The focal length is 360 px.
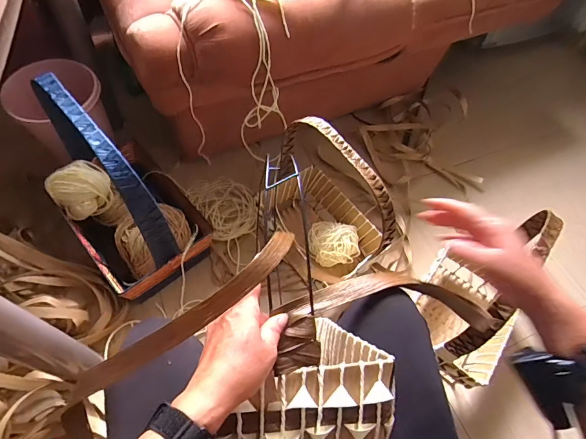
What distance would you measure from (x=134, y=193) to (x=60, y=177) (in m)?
0.396

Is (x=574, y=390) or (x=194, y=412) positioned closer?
(x=194, y=412)

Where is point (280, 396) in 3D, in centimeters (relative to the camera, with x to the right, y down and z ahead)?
(-1.4, 18.9, 39.0)

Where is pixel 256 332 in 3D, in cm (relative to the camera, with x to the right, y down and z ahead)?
(-3.4, 10.5, 33.7)

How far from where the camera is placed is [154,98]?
91.0cm

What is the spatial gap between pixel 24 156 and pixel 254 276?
1105mm

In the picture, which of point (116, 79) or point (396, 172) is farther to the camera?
point (396, 172)

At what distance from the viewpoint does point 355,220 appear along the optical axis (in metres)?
1.082

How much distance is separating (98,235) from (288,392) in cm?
82.2

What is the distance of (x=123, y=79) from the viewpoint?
119.4cm

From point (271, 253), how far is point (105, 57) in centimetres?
109.4

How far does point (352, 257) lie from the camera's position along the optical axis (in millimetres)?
1067

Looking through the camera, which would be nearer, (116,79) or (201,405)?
(201,405)

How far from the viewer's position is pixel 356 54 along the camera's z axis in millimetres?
1004

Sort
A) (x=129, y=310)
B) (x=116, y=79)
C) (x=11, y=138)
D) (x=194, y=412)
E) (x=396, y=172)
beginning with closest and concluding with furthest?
(x=194, y=412)
(x=129, y=310)
(x=11, y=138)
(x=116, y=79)
(x=396, y=172)

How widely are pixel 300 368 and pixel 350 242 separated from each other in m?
0.648

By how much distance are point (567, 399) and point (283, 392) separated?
27.4cm

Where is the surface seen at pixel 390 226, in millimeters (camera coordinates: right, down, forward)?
(208, 16, 773)

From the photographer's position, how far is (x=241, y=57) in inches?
32.33

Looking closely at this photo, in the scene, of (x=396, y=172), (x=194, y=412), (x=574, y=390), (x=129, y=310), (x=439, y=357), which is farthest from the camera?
(x=396, y=172)

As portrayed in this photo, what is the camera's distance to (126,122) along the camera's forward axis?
1260 mm

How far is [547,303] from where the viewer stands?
361 millimetres

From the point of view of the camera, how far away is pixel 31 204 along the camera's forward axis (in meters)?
1.144
